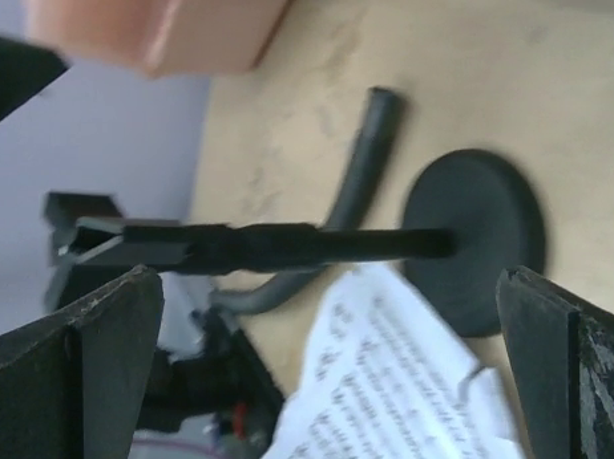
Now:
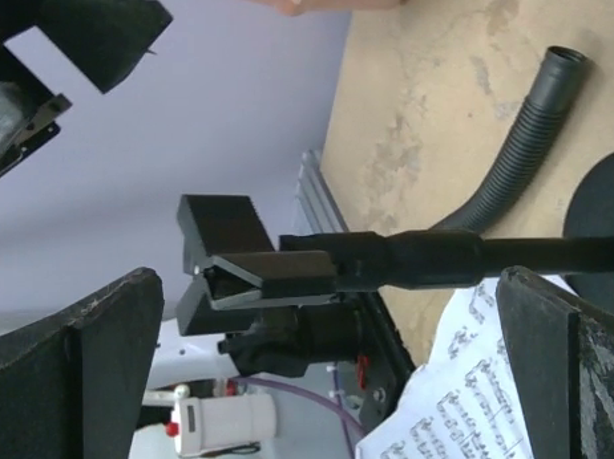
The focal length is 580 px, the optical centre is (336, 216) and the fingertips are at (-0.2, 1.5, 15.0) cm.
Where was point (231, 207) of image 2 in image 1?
[95, 202]
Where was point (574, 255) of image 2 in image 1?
[405, 243]
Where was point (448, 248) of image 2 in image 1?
[291, 235]
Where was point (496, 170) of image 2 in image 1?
[343, 193]
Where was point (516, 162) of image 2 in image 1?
[358, 185]
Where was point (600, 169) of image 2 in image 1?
[421, 177]
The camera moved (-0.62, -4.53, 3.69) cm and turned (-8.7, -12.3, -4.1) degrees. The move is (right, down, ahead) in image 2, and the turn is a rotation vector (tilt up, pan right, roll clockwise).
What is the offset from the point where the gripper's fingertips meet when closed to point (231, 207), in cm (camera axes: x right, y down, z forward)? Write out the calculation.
Match in image 1: (95, 202)
Lens distortion: small
Corrected for the turn = (95, 202) rotated by (8.7, 12.3, 4.1) degrees = (233, 104)
Shift in y = 104 − 207 = -103 px
Pixels from centre = 104 − 216 = -112 px
Depth = (focal length × move down − pixels from centre × move ahead) ÷ shift = (580 × (-4.53) − (-112) × 3.69) ÷ (-103) = (-2627.4 − (-413.28)) ÷ (-103) = -2214.12 ÷ (-103) = 21.5 cm
Right of the camera = (x − centre x) × depth ÷ focal length = (231 − 336) × 21.5 ÷ 580 = -3.9 cm
Down from the camera = (y − centre y) × depth ÷ focal length = (207 − 216) × 21.5 ÷ 580 = -0.3 cm
Offset = (right, down, depth) − fingertips = (-3.9, -0.3, 21.5) − (-0.2, 1.5, 15.0) = (-3.7, -1.8, 6.5) cm
Is that point where the fingertips would close? no
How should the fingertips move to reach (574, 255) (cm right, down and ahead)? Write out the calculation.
Match in image 1: (405, 243)
Lens distortion: small
Corrected for the turn = (405, 243) rotated by (8.7, 12.3, 4.1) degrees = (538, 163)
Shift in y = 163 − 255 = -92 px
Pixels from centre = 163 − 216 = -53 px
Depth = (focal length × move down − pixels from centre × move ahead) ÷ shift = (580 × (-4.53) − (-53) × 3.69) ÷ (-92) = (-2627.4 − (-195.57)) ÷ (-92) = -2431.83 ÷ (-92) = 26.4 cm
Right of the camera = (x − centre x) × depth ÷ focal length = (574 − 336) × 26.4 ÷ 580 = 10.8 cm
Down from the camera = (y − centre y) × depth ÷ focal length = (255 − 216) × 26.4 ÷ 580 = 1.8 cm
Offset = (right, down, depth) − fingertips = (10.8, 1.8, 26.4) − (-0.2, 1.5, 15.0) = (11.0, 0.3, 11.4) cm
Is that point where the fingertips would close? no
